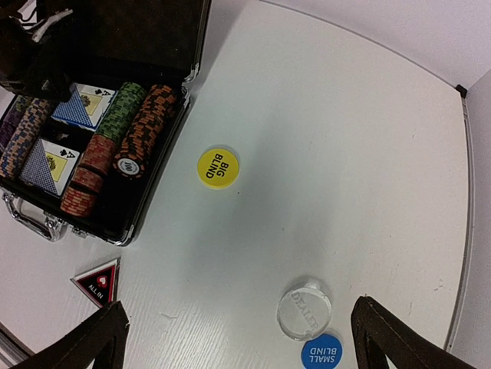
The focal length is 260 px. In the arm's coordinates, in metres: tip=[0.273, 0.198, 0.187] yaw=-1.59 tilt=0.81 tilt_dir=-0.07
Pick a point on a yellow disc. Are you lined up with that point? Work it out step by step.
Yellow disc: at (218, 167)
Spot straight below the gripper: (229, 291)
Error right in the picture ≈ -0.012 m
Error up in the picture ≈ 0.143 m
Picture right, in the arm's axes = (cos(yaw), sin(yaw)) = (cos(-1.59), sin(-1.59)) = (-0.019, -1.000)
Picture up, in the arm's axes = (-sin(yaw), cos(yaw)) = (1.000, -0.019)
Move = error right × picture right + error up × picture up = -0.012 × (-0.019, -1.000) + 0.143 × (1.000, -0.019) = (0.143, 0.009) m
Target = tip + move = (0.273, 0.198) + (0.143, 0.009) = (0.416, 0.207) m
Length of the move = √(0.143² + 0.009²) = 0.143 m
Lined up (within 0.02 m)? 0.143 ≥ 0.02, so no
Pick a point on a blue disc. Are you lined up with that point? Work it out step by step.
Blue disc: at (321, 352)
Spot straight below the gripper: (229, 291)
Error right in the picture ≈ 0.104 m
Error up in the picture ≈ -0.079 m
Picture right, in the arm's axes = (cos(yaw), sin(yaw)) = (cos(-1.59), sin(-1.59)) = (-0.019, -1.000)
Picture up, in the arm's axes = (-sin(yaw), cos(yaw)) = (1.000, -0.019)
Move = error right × picture right + error up × picture up = 0.104 × (-0.019, -1.000) + (-0.079) × (1.000, -0.019) = (-0.081, -0.102) m
Target = tip + move = (0.273, 0.198) + (-0.081, -0.102) = (0.192, 0.096) m
Length of the move = √((-0.081)² + (-0.102)²) = 0.130 m
Lined up (within 0.02 m)? 0.130 ≥ 0.02, so no
